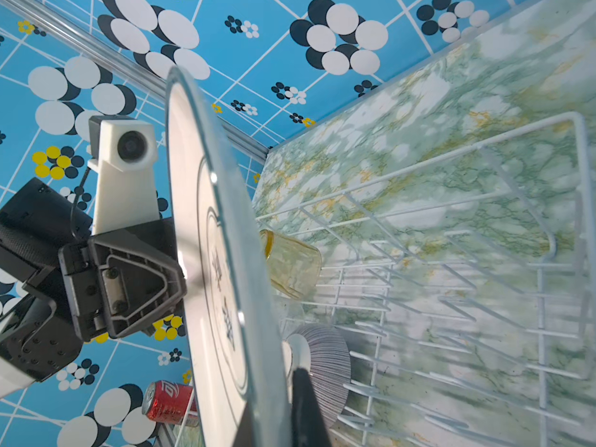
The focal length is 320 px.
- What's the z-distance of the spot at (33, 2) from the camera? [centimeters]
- 68.2cm
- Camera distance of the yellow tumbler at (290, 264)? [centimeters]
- 47.0cm
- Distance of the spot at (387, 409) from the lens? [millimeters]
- 354mm
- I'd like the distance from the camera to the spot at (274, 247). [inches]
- 18.3in
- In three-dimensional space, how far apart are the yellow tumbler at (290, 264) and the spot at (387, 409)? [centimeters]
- 20.1cm
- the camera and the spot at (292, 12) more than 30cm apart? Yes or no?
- yes
